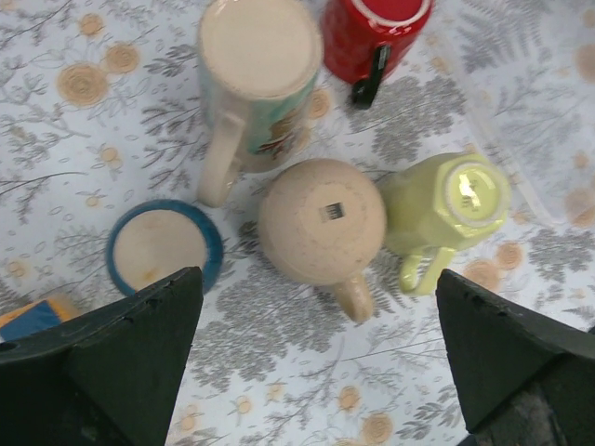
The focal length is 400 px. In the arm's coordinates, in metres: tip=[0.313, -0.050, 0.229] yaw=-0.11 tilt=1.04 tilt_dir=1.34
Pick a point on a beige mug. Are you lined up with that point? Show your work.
Beige mug: at (322, 218)
Going straight down, the gripper lands at: (272, 285)
Offset right in the picture: about 0.026 m
Offset up in the picture: about 0.045 m
Picture right, in the arm's axes = (cos(yaw), sin(yaw)) = (cos(-0.11), sin(-0.11)) = (0.994, -0.110)
Picture up, in the arm's axes = (-sin(yaw), cos(yaw)) = (0.110, 0.994)
Move = offset right * picture right + offset up * picture up = 0.026 * (0.994, -0.110) + 0.045 * (0.110, 0.994) = (0.031, 0.042) m
New position = tip + move = (0.313, -0.050) + (0.031, 0.042) = (0.344, -0.008) m
Distance to move = sqrt(0.031^2 + 0.042^2) = 0.052 m
Lined up (within 0.02 m)? 0.052 >= 0.02, so no
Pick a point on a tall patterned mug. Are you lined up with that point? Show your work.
Tall patterned mug: at (258, 34)
Going straight down, the gripper lands at: (272, 285)
Offset right in the picture: about -0.023 m
Offset up in the picture: about 0.144 m
Picture right, in the arm's axes = (cos(yaw), sin(yaw)) = (cos(-0.11), sin(-0.11)) = (0.994, -0.110)
Picture up, in the arm's axes = (-sin(yaw), cos(yaw)) = (0.110, 0.994)
Move = offset right * picture right + offset up * picture up = -0.023 * (0.994, -0.110) + 0.144 * (0.110, 0.994) = (-0.007, 0.146) m
New position = tip + move = (0.313, -0.050) + (-0.007, 0.146) = (0.306, 0.096) m
Distance to move = sqrt((-0.007)^2 + 0.146^2) = 0.146 m
Lined up (within 0.02 m)? 0.146 >= 0.02, so no
